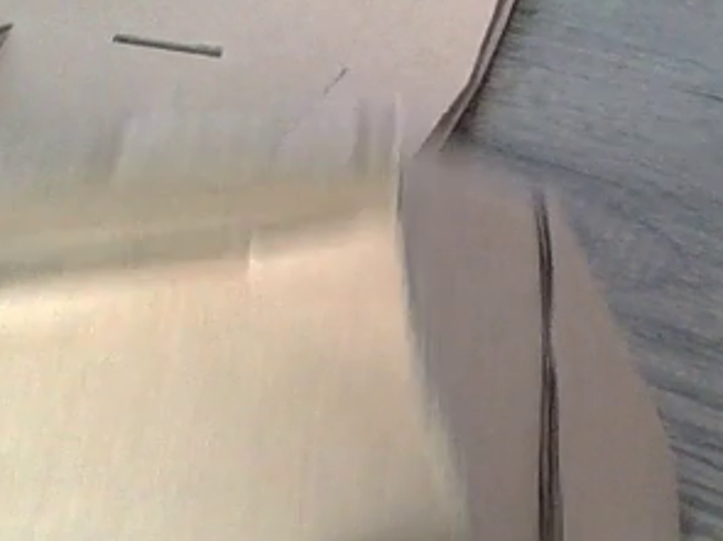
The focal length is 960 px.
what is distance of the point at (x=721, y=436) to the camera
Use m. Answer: Roughly 0.278 m.
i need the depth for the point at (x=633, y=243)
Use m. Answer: Somewhere near 0.319 m.
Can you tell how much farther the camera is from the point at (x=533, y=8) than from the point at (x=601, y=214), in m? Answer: I'd say 0.053 m.
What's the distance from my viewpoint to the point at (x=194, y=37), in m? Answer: It's roughly 0.437 m from the lens.
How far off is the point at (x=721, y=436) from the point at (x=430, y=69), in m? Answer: Roughly 0.178 m.
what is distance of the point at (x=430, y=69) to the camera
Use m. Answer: 0.372 m, roughly.
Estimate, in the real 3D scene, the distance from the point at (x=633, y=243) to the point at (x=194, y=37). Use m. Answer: I get 0.220 m.
